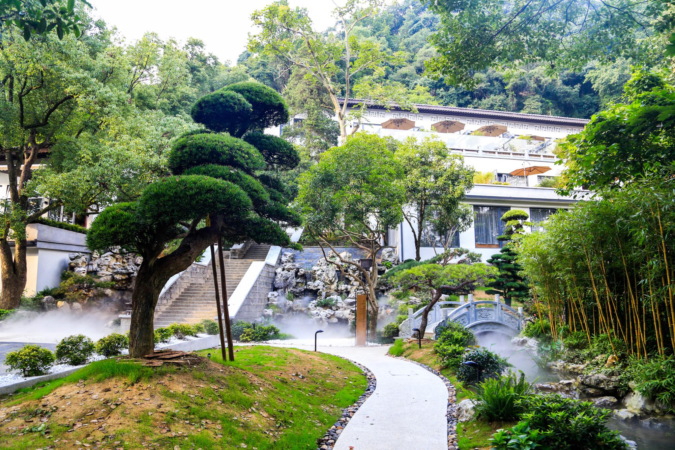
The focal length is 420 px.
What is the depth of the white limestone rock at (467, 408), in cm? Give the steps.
Endpoints: (466, 398), (466, 421)
Actual size ≈ 32.5 cm
Apparent size = 421 − 398 = 23 px
Depth = focal length × actual size ÷ apparent size = 420 × 32.5 ÷ 23 = 593.5 cm
